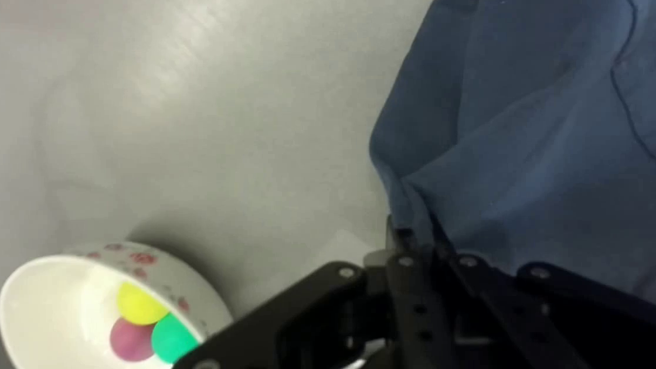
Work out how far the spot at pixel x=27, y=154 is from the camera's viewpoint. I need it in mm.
About 330 mm.
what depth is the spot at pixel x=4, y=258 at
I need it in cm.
Estimated at 38.8 cm.
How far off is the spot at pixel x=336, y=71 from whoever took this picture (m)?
Maybe 0.242 m.
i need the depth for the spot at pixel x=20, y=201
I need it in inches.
The camera is 13.9 in from the spot at pixel x=20, y=201.
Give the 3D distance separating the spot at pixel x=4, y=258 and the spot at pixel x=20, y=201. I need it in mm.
Somewhere around 76 mm.
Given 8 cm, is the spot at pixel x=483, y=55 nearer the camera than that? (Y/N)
N
